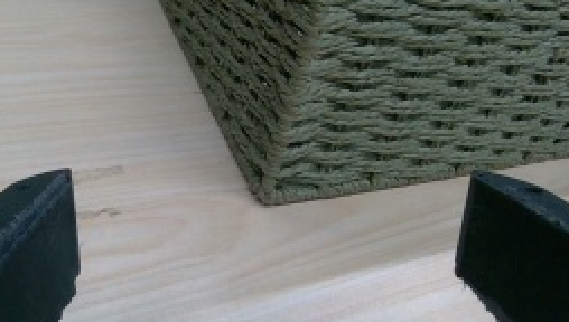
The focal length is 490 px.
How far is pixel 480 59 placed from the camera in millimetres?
234

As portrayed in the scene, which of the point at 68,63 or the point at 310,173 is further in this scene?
the point at 68,63

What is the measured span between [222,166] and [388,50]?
0.100 m

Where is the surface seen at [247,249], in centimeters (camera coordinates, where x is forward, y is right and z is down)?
(21.7, -1.7, 4.0)

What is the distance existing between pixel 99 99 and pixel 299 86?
0.133 metres

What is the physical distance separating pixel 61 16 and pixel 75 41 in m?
0.034

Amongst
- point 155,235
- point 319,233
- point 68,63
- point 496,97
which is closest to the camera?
point 155,235

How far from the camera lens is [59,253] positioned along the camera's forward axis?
0.270 ft

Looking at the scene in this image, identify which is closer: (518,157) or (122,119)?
(122,119)

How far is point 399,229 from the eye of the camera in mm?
248

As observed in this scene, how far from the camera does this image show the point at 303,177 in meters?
0.235

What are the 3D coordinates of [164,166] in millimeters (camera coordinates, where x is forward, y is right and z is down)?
(243, -62, 3)

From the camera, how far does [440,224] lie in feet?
0.839

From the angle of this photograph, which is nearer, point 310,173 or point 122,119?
point 310,173

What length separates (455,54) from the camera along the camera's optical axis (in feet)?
0.741

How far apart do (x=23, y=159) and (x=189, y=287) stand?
10.7 centimetres

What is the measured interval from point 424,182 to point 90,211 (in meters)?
0.177

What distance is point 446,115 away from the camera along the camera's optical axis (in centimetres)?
24.8

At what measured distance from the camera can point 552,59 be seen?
10.03 inches

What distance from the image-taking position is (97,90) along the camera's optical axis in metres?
0.276

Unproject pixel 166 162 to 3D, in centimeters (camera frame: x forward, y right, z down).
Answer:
(24.6, -6.1, 0.1)

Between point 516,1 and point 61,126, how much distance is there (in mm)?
225

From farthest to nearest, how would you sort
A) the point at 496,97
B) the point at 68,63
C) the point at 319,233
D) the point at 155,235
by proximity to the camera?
the point at 68,63 > the point at 496,97 > the point at 319,233 > the point at 155,235
